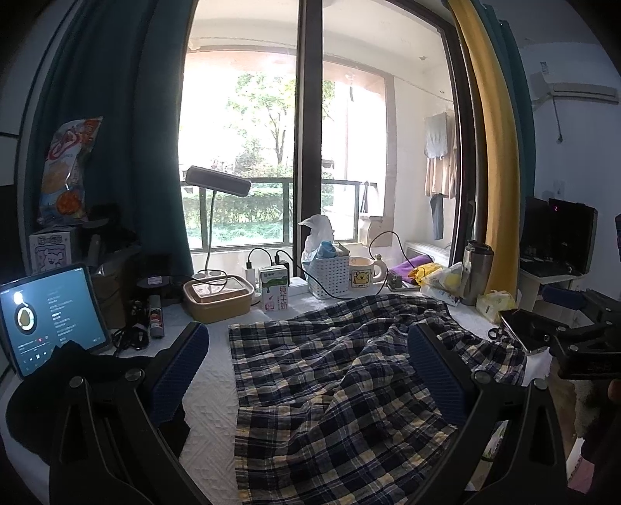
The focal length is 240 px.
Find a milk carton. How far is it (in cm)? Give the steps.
Location: (274, 289)
Edge pixels: (273, 265), (277, 311)
Size in pixels = √((277 − 273)² + (311 − 265)²) = 46 px
Actual size ≈ 11.4 cm
Depth = focal length × actual size ÷ size in pixels = 240 × 11.4 ÷ 46 = 59.5 cm
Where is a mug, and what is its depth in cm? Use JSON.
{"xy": [365, 274], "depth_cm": 67.4}
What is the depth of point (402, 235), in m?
2.45
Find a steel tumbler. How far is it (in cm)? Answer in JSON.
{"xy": [476, 272], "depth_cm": 51.4}
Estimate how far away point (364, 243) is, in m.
2.46
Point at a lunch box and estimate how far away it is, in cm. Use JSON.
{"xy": [219, 299], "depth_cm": 51.2}
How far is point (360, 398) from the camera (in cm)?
24.9
